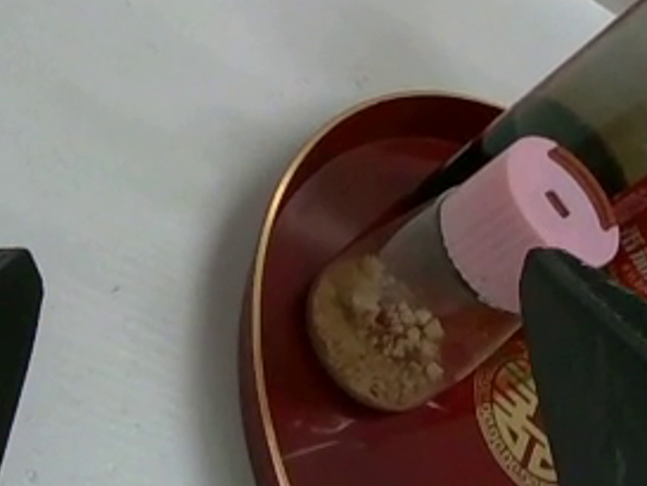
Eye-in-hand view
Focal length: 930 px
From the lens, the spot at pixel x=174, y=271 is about 13.0 inches away.
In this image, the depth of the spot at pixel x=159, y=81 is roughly 14.6 inches.
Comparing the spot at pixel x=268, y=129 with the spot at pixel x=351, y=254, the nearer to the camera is the spot at pixel x=351, y=254.
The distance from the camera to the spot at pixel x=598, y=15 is 24.8 inches.
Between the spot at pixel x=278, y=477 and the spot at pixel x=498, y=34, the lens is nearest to the spot at pixel x=278, y=477.
